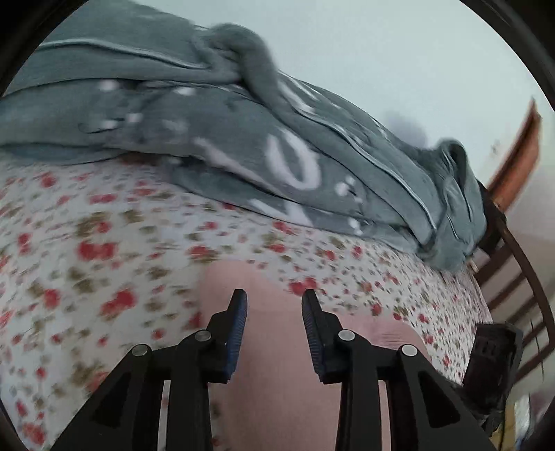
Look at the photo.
the spot at <271, 288>/the spot at <371, 303> closer to camera = spot at <271, 288>
the spot at <208, 345> distance from viewpoint (centimeters) = 6.4
viewer distance to the spot at <453, 210> (centimeters) = 41.7
estimated depth of the spot at <296, 229> (centimeters) = 31.2
the spot at <306, 210> depth from viewpoint (centimeters) = 31.4
3D distance between the spot at <296, 229> and the spot at <371, 303> (centimeters) = 15.5
depth to the spot at <209, 338> (centimeters) = 6.5
